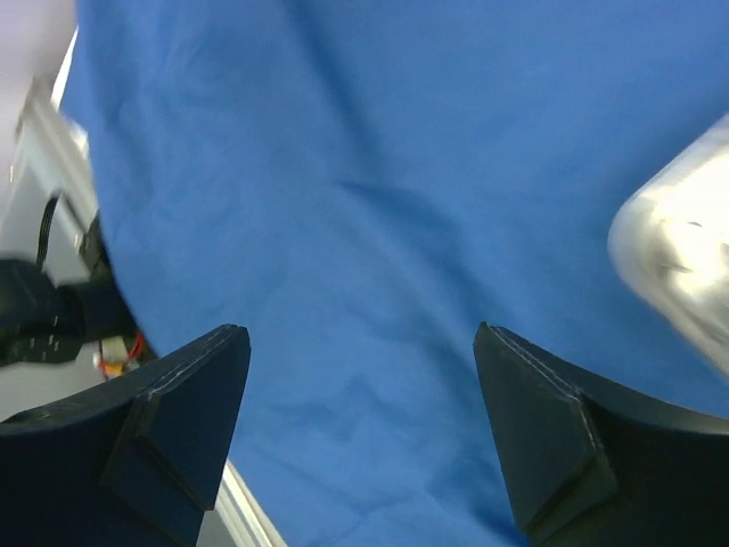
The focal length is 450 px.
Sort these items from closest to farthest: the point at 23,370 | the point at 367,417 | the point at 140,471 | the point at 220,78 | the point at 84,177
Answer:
1. the point at 140,471
2. the point at 367,417
3. the point at 220,78
4. the point at 84,177
5. the point at 23,370

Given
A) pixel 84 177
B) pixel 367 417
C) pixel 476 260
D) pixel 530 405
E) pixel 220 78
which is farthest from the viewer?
pixel 84 177

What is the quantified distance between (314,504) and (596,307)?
25.6 centimetres

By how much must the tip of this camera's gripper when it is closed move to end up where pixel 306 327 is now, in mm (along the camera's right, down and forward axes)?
(-38, 22, 183)

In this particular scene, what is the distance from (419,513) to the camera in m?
0.299

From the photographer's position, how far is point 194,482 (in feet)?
0.330

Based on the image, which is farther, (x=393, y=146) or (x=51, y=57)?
(x=51, y=57)

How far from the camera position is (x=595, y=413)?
2.91 inches

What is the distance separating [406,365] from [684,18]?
0.230m

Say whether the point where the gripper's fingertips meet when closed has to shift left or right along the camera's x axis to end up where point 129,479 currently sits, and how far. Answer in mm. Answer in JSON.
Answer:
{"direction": "left", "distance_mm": 36}

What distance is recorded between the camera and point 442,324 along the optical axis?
0.277 m

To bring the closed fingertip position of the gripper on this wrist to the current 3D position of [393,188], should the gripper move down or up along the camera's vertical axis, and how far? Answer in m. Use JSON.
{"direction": "up", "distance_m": 0.072}

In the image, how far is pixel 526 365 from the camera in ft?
0.333

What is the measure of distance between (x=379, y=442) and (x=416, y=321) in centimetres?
9.1

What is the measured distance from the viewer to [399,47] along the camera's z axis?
0.898 ft

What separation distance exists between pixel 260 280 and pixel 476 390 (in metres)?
0.182

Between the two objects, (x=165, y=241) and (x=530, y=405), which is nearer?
(x=530, y=405)

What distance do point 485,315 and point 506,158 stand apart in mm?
89

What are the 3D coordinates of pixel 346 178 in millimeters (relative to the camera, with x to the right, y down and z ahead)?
(-10, -63, 302)

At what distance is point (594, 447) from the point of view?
0.072 m

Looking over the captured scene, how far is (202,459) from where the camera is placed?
0.346 feet

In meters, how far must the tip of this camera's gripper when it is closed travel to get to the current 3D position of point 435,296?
0.137

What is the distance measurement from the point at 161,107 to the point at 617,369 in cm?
40.0

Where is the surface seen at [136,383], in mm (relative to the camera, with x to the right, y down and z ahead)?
(-46, 23, 91)

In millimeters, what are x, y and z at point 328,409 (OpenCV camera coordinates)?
(-25, 101, 329)

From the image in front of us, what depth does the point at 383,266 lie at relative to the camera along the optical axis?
0.295 m

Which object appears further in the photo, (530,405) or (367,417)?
(367,417)
